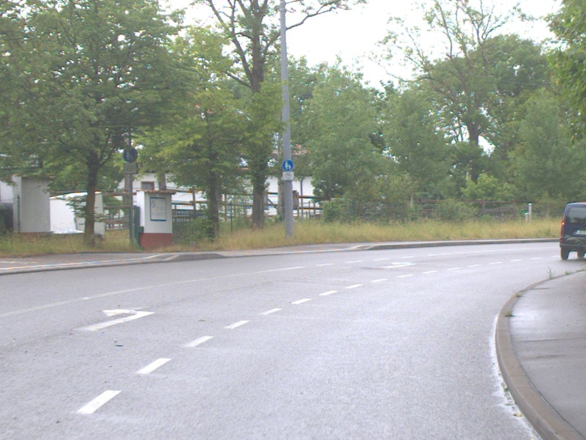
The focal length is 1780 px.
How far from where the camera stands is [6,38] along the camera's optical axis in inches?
1603

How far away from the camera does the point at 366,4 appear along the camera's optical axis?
232 feet

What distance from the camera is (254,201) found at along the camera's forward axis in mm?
71263

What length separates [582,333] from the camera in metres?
20.3

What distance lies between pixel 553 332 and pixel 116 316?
5.51 metres

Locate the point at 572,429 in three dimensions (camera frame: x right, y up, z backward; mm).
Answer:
(1832, -1364, -11679)

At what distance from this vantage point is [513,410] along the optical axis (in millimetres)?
13694

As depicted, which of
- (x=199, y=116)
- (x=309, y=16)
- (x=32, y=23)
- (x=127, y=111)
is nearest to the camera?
(x=32, y=23)

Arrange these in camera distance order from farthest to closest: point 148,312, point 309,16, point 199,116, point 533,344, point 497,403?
point 309,16 > point 199,116 > point 148,312 > point 533,344 > point 497,403

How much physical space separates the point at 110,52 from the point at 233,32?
552 inches

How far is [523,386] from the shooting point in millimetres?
15318

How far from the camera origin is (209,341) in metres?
19.2

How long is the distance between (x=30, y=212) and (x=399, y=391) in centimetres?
3618

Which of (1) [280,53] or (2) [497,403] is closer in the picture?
(2) [497,403]

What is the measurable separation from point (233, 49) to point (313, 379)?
146 feet

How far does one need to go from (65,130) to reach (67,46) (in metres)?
1.97

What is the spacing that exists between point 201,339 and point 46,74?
24593mm

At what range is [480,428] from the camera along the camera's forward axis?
1247cm

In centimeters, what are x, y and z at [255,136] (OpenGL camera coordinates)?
(-126, 278, -5950)

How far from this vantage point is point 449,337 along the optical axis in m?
21.5

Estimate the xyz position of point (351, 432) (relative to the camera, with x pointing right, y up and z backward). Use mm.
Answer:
(398, -1429, -12037)

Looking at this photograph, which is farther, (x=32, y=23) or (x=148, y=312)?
(x=32, y=23)

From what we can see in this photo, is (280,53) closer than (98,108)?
No
